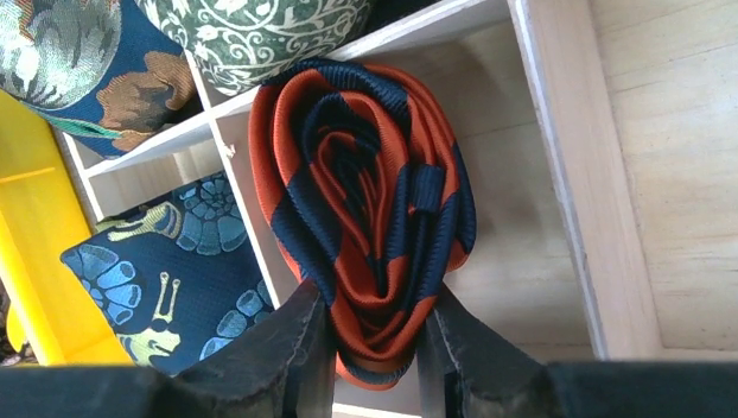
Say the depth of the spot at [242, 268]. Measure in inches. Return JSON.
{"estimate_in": 7.6}
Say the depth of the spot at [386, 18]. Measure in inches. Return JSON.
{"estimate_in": 5.7}
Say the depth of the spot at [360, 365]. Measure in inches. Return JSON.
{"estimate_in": 4.8}
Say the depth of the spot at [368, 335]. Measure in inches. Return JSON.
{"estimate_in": 4.7}
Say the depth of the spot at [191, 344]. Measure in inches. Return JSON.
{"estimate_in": 7.4}
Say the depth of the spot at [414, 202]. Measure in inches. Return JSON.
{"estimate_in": 4.7}
